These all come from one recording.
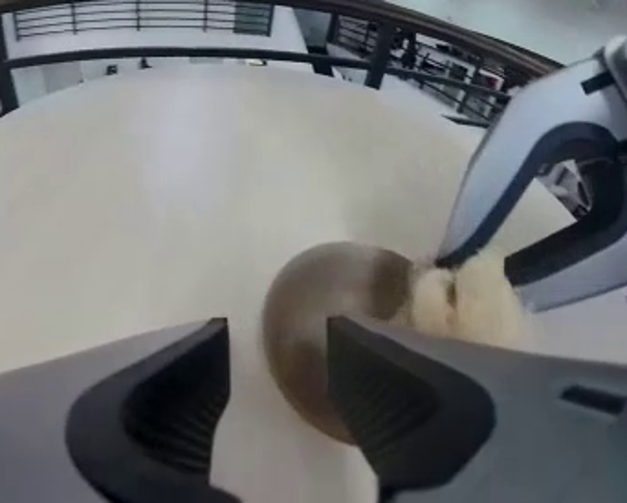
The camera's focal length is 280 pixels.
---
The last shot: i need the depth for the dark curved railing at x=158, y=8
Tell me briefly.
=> About 360.2 centimeters from the camera.
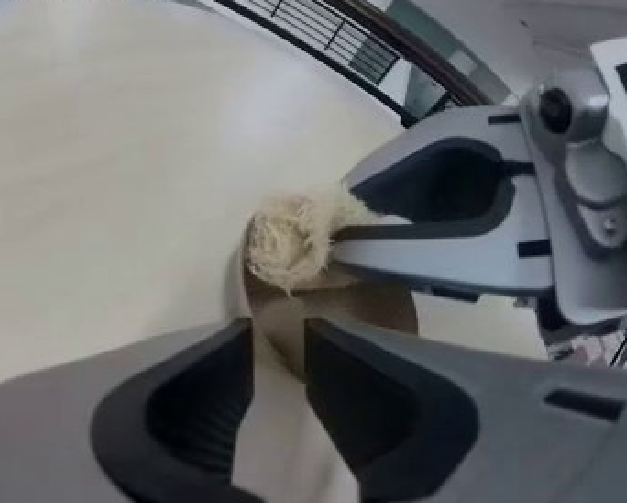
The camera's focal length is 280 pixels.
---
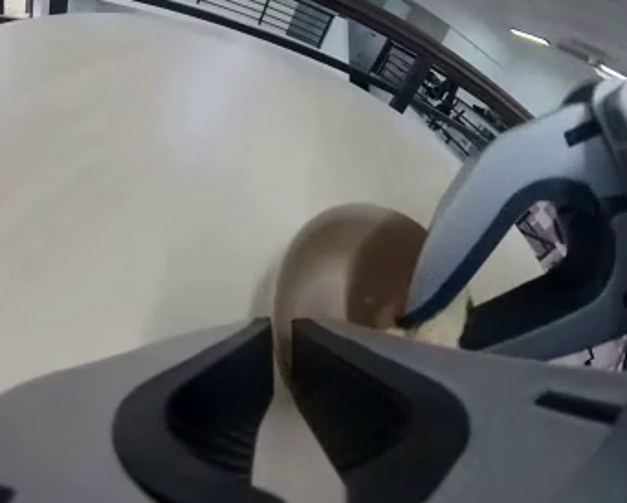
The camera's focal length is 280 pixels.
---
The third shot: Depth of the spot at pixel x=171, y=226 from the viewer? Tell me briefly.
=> It's about 16.4 centimeters away.
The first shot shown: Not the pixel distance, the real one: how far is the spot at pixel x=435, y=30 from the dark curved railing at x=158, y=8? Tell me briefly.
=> Straight line: 599.9 centimeters.
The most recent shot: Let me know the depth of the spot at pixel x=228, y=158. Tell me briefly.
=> Estimated at 22.9 centimeters.
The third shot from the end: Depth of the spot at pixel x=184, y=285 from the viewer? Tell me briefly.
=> I'd say 19.0 centimeters.
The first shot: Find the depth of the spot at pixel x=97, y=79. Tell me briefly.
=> Estimated at 38.9 centimeters.
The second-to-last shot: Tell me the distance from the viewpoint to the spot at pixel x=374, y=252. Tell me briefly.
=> Depth: 12.4 centimeters.
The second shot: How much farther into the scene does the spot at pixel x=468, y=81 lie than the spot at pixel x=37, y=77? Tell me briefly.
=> by 65.8 centimeters
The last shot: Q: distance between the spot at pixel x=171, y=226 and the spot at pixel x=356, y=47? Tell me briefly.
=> They're about 677.1 centimeters apart.
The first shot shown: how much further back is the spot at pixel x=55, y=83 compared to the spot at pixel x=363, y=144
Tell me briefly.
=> It's 334.8 centimeters farther away.
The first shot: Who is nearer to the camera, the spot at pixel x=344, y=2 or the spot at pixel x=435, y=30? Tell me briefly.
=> Pretty sure it's the spot at pixel x=344, y=2.
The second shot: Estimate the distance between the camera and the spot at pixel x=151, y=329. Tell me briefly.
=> That's 13.2 centimeters.
